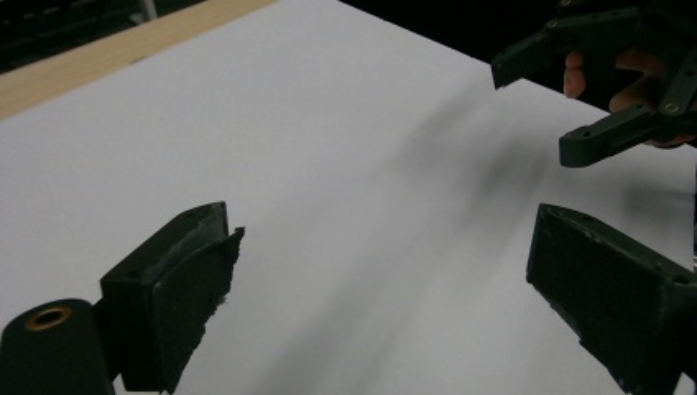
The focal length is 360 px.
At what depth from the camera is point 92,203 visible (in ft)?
0.817

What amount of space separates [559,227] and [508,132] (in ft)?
0.973

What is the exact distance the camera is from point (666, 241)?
28.5cm

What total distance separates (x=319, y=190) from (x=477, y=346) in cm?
15.4

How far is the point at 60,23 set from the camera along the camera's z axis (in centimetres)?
165.1

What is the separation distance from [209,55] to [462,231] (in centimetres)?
31.5

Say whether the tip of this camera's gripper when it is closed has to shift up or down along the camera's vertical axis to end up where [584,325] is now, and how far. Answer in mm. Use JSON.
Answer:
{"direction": "down", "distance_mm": 21}

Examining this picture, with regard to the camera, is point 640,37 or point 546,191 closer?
point 640,37

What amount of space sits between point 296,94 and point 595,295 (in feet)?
1.054

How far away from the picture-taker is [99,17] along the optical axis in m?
1.693

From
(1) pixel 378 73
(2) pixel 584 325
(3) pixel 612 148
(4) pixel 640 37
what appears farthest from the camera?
(1) pixel 378 73

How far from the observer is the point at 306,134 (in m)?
0.319

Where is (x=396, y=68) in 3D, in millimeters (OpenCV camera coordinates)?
(55, -147, 404)

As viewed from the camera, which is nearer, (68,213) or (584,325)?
(584,325)

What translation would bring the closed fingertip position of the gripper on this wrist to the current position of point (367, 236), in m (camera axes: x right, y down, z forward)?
(0.004, 0.020, 0.145)

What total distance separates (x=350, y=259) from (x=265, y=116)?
16.4cm

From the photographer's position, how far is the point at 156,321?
65 millimetres

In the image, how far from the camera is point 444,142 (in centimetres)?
33.3

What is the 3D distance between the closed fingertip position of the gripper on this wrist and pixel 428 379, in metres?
0.135

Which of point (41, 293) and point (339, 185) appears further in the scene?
point (339, 185)

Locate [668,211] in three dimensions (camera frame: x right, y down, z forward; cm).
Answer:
(27.6, 1.2, 30.6)

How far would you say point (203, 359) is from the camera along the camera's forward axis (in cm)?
19.5

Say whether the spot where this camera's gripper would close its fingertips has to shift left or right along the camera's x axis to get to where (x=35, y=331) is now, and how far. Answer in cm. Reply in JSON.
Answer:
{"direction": "left", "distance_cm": 6.1}

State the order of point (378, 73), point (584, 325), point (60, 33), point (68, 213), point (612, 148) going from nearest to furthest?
point (584, 325), point (612, 148), point (68, 213), point (378, 73), point (60, 33)

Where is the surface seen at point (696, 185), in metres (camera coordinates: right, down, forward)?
(0.323, -0.012, 0.330)

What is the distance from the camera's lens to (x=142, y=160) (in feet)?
0.914

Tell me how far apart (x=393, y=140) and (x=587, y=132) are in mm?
165
